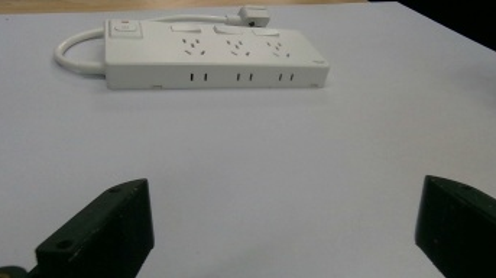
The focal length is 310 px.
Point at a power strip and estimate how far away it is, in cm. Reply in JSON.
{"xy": [162, 55], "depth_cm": 27.4}
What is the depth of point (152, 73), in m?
0.268
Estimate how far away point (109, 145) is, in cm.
22.0
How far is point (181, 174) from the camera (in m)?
0.213
